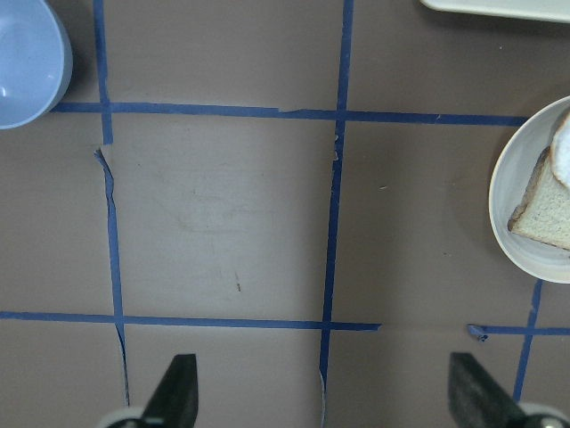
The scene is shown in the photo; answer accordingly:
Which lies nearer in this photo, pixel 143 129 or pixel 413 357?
pixel 143 129

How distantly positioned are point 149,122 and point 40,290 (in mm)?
232

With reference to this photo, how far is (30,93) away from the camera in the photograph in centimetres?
40.8

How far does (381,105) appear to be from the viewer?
423 mm

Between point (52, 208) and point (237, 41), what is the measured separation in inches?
10.39

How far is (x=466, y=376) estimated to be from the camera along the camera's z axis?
0.430 ft

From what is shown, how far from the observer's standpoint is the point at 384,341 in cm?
48.8

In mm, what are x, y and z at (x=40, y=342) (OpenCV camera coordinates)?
(-291, 150, 485)

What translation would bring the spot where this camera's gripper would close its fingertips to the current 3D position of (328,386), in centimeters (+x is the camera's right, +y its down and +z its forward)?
(3.7, 15.0, 34.3)

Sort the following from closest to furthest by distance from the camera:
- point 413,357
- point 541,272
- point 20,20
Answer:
1. point 20,20
2. point 541,272
3. point 413,357

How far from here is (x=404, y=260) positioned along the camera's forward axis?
464 millimetres

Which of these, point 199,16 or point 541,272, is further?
point 541,272

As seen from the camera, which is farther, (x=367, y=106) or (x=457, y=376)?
(x=367, y=106)

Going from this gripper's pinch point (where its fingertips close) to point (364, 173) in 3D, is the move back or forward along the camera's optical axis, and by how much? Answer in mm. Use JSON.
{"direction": "forward", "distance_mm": 279}

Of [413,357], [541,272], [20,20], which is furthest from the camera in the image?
[413,357]

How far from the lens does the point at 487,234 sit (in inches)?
17.99

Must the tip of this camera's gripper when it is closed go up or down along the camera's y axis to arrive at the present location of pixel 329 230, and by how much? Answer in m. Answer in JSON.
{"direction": "up", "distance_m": 0.041}

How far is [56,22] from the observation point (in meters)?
0.357

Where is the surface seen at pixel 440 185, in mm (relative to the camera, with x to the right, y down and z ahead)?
(164, -32, 444)

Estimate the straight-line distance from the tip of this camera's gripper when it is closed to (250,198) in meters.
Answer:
0.299

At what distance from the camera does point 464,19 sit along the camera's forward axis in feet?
1.322

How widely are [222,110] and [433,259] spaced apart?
282 millimetres

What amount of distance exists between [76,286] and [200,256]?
5.81 inches

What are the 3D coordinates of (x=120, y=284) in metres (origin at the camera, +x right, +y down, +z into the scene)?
(-0.189, 0.078, 0.468)

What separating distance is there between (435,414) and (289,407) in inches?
7.18

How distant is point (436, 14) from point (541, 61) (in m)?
0.117

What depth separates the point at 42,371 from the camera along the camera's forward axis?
494 mm
